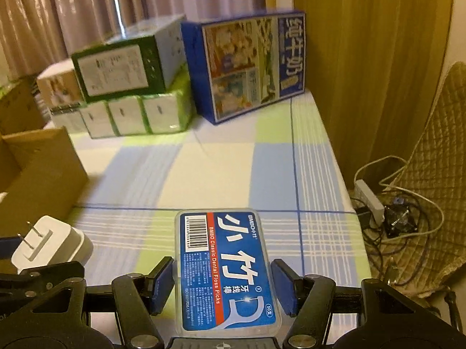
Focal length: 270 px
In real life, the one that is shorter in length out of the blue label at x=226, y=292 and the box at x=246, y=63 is the blue label.
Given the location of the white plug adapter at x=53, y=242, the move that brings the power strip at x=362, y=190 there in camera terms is 551 mm to the left, 62 mm down and 556 mm back.
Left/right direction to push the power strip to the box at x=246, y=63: left.
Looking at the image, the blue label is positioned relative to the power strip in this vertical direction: down.
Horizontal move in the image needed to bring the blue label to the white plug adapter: left.
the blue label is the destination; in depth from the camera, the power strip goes closer
